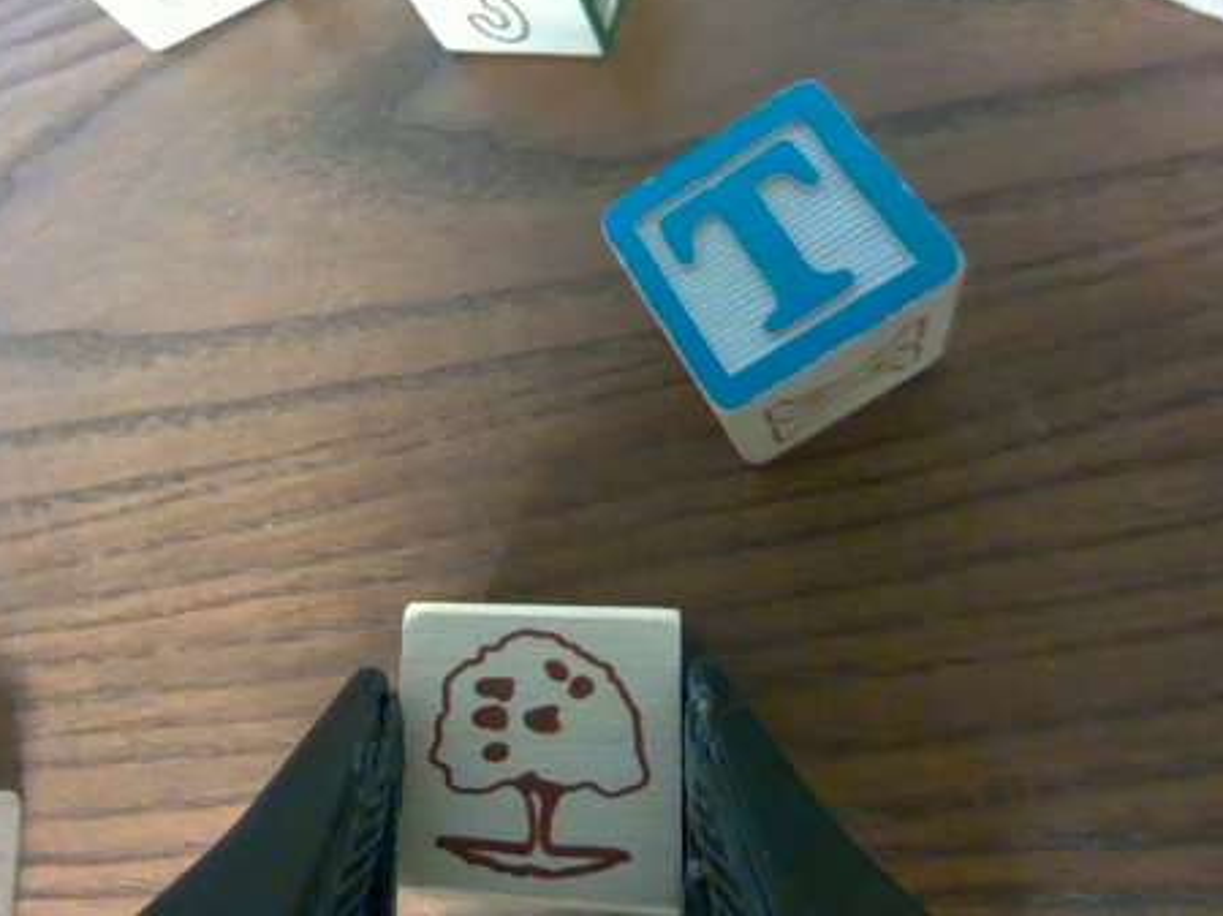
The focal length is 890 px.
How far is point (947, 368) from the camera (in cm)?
11.7
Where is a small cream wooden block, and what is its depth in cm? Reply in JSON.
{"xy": [542, 816], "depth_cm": 8.6}
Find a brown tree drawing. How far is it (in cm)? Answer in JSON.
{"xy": [542, 716], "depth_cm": 8.9}
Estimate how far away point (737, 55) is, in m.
0.138
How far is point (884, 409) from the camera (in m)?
0.118
